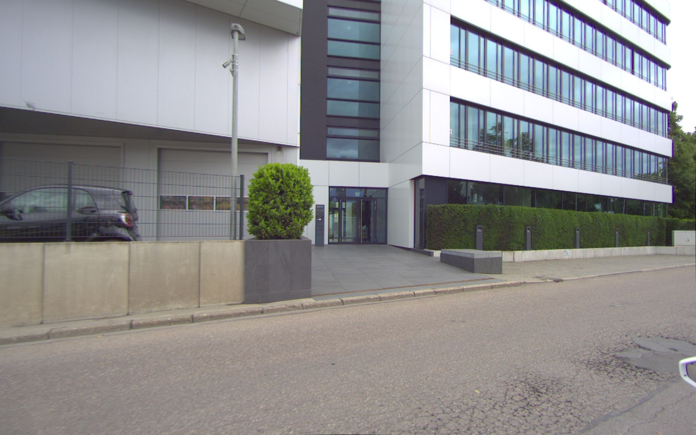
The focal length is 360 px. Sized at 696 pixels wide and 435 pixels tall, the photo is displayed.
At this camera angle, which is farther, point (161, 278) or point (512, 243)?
point (512, 243)

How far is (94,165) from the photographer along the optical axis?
1306 cm

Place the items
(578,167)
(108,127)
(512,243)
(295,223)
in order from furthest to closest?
1. (578,167)
2. (512,243)
3. (108,127)
4. (295,223)

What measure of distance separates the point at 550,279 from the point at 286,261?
7.80 metres

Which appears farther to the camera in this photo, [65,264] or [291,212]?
[291,212]

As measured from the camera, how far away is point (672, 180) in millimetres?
37271

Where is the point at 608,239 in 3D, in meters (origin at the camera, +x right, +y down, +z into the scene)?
(14.08, 0.99, 19.46)

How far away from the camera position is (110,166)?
13111 millimetres

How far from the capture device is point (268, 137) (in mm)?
13412

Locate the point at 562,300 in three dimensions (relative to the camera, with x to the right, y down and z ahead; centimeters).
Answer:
(428, 155, 719)

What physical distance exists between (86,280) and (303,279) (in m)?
3.34

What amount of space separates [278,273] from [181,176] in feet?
29.7

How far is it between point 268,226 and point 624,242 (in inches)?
867

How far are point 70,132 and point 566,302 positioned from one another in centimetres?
1597

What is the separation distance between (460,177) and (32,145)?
1678 cm

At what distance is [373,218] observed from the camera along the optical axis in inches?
800

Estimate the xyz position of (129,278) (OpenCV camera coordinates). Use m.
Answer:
(-3.32, 0.85, 5.37)

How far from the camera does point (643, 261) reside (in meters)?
15.3

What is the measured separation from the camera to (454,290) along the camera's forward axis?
8069 millimetres

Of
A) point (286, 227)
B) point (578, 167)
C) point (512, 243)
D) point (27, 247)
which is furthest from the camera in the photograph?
point (578, 167)

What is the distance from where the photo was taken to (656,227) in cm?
2209

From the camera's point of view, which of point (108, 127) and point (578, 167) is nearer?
point (108, 127)

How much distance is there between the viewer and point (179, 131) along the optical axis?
13.4 metres
